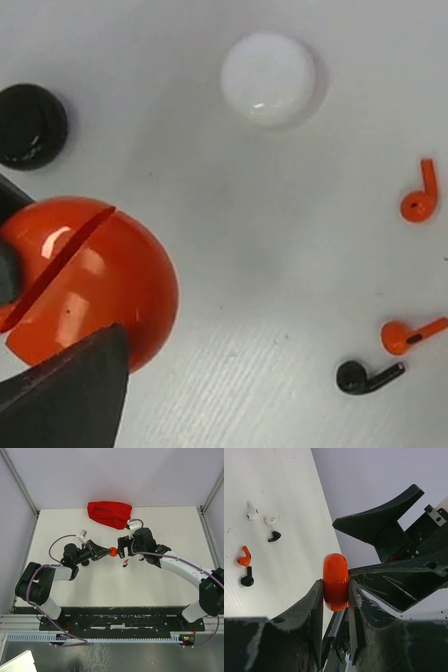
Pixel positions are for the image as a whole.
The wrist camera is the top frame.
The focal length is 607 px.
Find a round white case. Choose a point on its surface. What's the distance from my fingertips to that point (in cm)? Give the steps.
Where the fingertips would meet: pixel (299, 338), depth ≈ 14.9 cm
Round white case: pixel (270, 78), depth ≈ 30.0 cm
Ahead = object depth - fingertip depth = 30.0 - 14.9 = 15.1 cm
Right of the fingertips ≈ -1.6 cm
Down from the fingertips ≈ -11.2 cm
Distance = √(ahead² + right² + down²) = √(15.1² + (-1.6)² + (-11.2)²) = 18.9 cm
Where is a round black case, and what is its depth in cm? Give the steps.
Pixel: (25, 125)
Edges: (25, 84), (25, 169)
Size in pixels = 169 - 84 = 85 px
Actual size ≈ 4.7 cm
Distance = focal length · actual size / size in pixels = 607 · 4.7 / 85 = 33.6 cm
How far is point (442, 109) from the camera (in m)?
0.299
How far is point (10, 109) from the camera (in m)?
0.330
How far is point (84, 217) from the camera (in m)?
0.147
